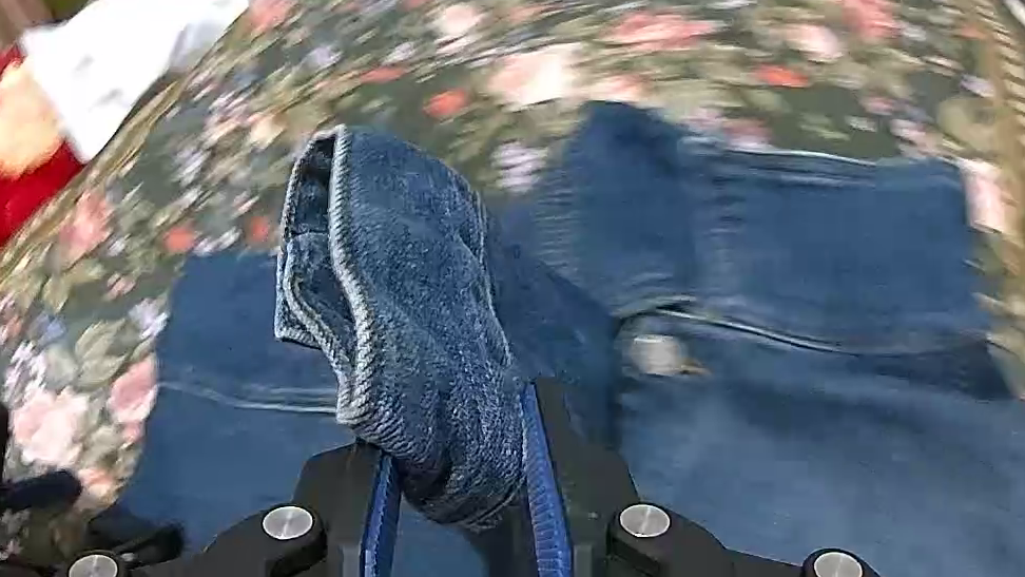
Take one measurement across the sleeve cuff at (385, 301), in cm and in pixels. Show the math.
Real size: about 7.8 cm
Endpoints: (343, 131), (440, 522)
Size in pixels = sqrt((440 - 343)^2 + (522 - 131)^2) = 403 px
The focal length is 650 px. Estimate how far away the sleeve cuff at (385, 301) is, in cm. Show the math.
Depth = focal length * real size / size in pixels = 650 * 7.8 / 403 = 12.6 cm
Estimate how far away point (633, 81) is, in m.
0.32
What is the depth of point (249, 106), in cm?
51.3
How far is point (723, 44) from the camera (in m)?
0.34
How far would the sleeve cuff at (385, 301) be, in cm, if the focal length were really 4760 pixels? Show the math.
Depth = focal length * real size / size in pixels = 4760 * 7.8 / 403 = 92.1 cm
